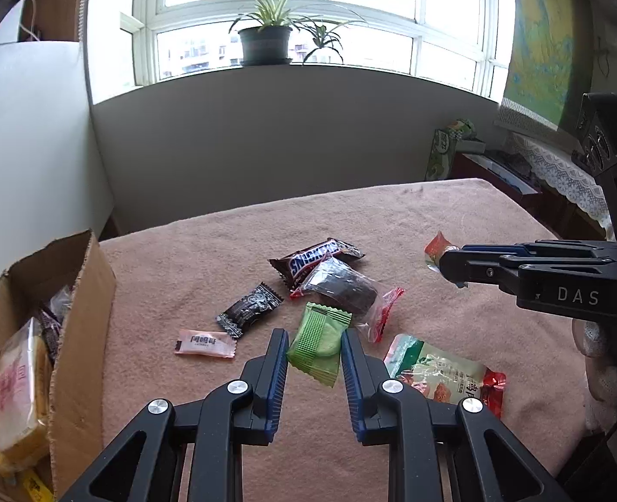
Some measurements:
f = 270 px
Input: depth from camera for pixel column 256, row 460
Options: 20 cm | 12 cm | 33 cm | 7 cm
Output: 12 cm
Input: Which one is closer up, pixel column 317, row 448 or pixel column 211, row 129?
Options: pixel column 317, row 448 | pixel column 211, row 129
Output: pixel column 317, row 448
Input: How far off is pixel column 347, row 173 from whoever took this picture?
Options: 35 cm | 23 cm | 86 cm | 55 cm
Output: 86 cm
Input: what depth is pixel column 171, row 410 at
Options: 6 cm | 3 cm
Output: 6 cm
Input: From the camera, how far is pixel column 408, row 286?
Options: 7 cm | 23 cm | 13 cm | 42 cm
Output: 23 cm
Input: How far does pixel column 379, row 66 lie from the point of view of this shot?
Options: 380 cm | 225 cm | 134 cm | 642 cm
Output: 134 cm
Input: Please estimate how far pixel column 317, row 448 lies from pixel column 379, row 66.
Options: 367 cm | 181 cm
Output: 181 cm
